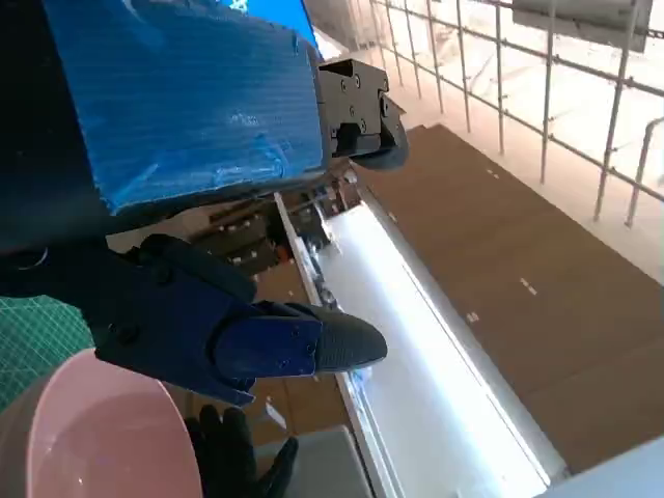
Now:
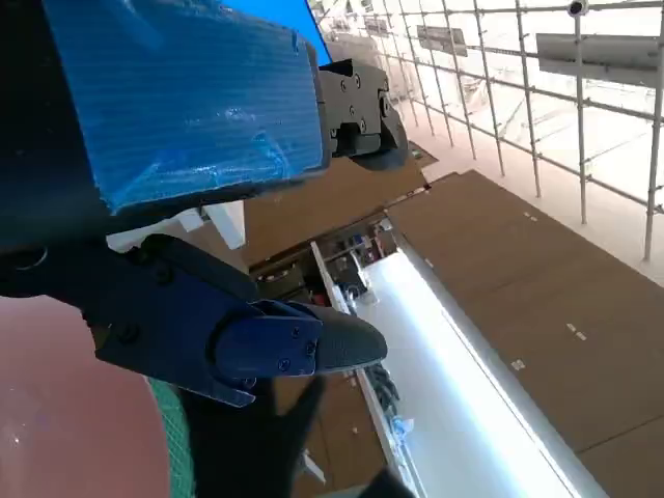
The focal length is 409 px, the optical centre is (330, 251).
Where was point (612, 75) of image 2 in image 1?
[583, 32]
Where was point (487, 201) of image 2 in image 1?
[452, 157]
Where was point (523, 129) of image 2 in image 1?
[491, 84]
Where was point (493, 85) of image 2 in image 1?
[465, 35]
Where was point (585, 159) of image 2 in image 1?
[549, 118]
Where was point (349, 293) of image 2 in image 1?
[312, 245]
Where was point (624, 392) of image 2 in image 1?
[565, 342]
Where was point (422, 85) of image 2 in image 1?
[393, 31]
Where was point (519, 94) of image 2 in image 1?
[490, 47]
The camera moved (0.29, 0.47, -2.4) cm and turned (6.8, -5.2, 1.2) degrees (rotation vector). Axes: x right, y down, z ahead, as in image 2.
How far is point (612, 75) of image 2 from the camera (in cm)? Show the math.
Same point in image 1: (583, 32)
Lens distortion: small
Corrected for the turn = (583, 32) rotated by (-6.8, 5.2, -1.2) degrees = (617, 74)
Parallax in x = 617 - 612 = 5 px, too small to triangulate
Estimated depth ≈ 240.2 cm
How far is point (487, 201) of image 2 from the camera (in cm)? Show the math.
Same point in image 1: (452, 157)
Lens distortion: small
Corrected for the turn = (452, 157) rotated by (-6.8, 5.2, -1.2) degrees = (489, 202)
Parallax in x = 489 - 487 = 2 px, too small to triangulate
Estimated depth ≈ 282.7 cm
